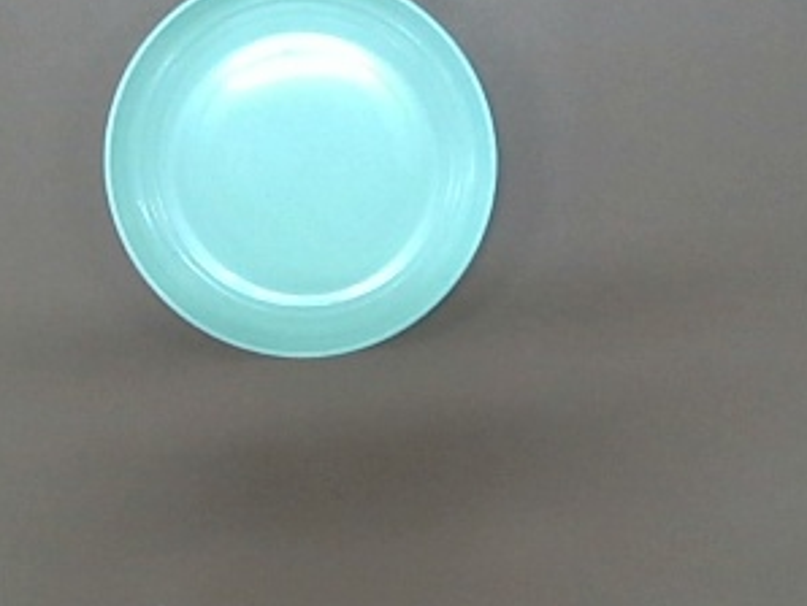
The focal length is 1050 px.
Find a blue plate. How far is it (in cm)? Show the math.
Location: (301, 147)
Edges: (106, 162), (494, 162)
Size in pixels = 494 - 106 = 388 px
Physical size ~ 19.6 cm
Depth = focal length * physical size / size in pixels = 1050 * 19.6 / 388 = 53.0 cm
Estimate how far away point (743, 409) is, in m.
0.574
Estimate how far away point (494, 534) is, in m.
0.586
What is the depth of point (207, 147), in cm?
54.5
